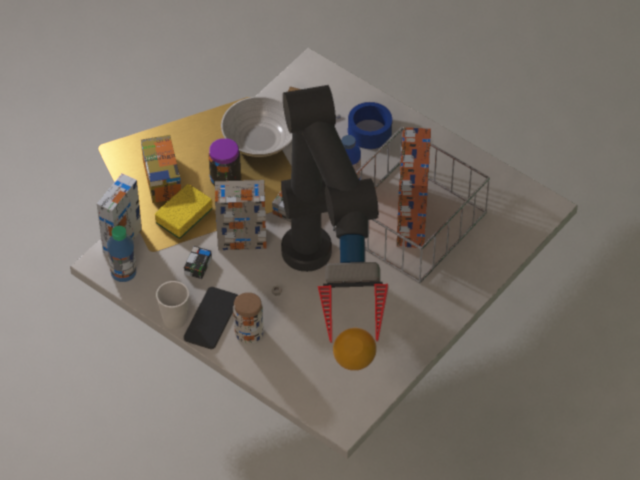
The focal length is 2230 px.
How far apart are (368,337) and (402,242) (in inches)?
20.04

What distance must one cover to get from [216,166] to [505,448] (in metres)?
1.043

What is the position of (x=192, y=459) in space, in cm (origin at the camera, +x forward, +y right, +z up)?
(529.9, -30.2, -52.1)

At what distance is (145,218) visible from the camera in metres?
4.868

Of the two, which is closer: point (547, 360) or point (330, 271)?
point (330, 271)

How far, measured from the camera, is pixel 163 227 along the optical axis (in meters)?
4.846

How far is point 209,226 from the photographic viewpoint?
4854mm

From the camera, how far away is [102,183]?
5.821 m

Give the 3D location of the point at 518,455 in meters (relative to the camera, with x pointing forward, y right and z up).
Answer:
(5.304, 0.471, -0.512)

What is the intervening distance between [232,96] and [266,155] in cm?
110.3

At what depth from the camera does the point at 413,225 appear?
4.757 m

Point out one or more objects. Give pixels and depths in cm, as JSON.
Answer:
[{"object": "box", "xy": [197, 262], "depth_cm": 476.0}, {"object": "sponge", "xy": [183, 211], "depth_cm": 483.7}]

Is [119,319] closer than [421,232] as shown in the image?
No

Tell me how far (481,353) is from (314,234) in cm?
91.8

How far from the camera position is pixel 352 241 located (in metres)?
4.367

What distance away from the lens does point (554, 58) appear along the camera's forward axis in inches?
239.78

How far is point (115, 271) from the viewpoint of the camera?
4.738m

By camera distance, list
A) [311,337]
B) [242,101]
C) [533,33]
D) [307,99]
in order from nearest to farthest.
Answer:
[307,99] → [311,337] → [242,101] → [533,33]
